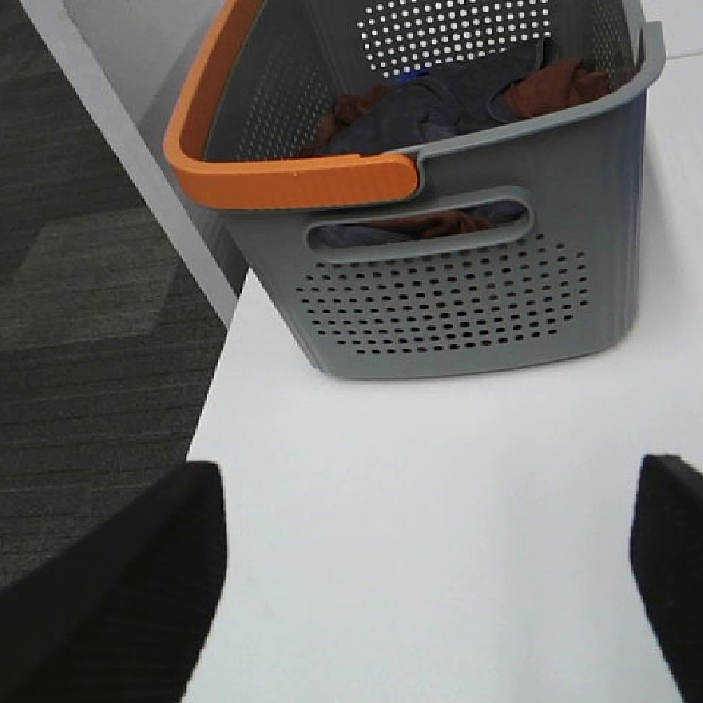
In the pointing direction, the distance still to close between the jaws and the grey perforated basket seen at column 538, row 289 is 0.290 meters.
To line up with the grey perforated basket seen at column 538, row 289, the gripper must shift right.
